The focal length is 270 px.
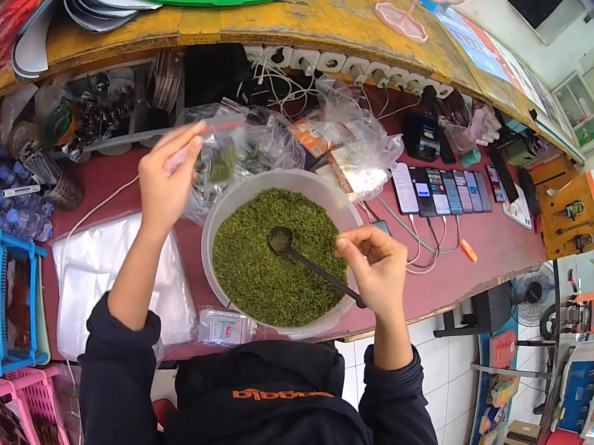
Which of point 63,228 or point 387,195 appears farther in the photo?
point 387,195

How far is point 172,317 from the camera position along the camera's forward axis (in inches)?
19.12

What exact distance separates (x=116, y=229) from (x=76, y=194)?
0.541ft

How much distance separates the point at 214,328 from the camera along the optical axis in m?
0.53

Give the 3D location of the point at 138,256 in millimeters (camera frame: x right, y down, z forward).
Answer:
(-165, 34, 243)

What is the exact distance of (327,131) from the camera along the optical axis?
2.137 feet

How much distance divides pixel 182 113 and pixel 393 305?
21.94 inches

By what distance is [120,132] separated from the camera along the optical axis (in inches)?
21.12

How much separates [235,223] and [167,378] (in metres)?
0.40

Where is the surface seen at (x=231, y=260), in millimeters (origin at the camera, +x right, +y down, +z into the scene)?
(-96, 56, 387)

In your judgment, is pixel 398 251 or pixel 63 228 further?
pixel 63 228

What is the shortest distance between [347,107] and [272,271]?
0.46m

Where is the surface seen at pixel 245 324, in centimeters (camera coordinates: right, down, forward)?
(-10.9, 22.3, 54.5)

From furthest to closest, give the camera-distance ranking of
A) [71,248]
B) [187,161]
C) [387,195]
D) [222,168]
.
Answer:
[387,195]
[71,248]
[222,168]
[187,161]

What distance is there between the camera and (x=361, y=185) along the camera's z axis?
60.5cm

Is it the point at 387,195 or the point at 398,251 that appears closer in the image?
the point at 398,251

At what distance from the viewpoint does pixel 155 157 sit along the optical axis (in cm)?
24.3

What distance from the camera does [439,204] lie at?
0.81m

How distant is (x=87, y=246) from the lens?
0.47 meters

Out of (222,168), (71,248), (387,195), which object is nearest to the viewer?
(222,168)

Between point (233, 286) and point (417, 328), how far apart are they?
161.9 cm

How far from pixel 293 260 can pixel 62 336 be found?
1.827 feet

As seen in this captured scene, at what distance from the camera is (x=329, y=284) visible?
1.402 ft
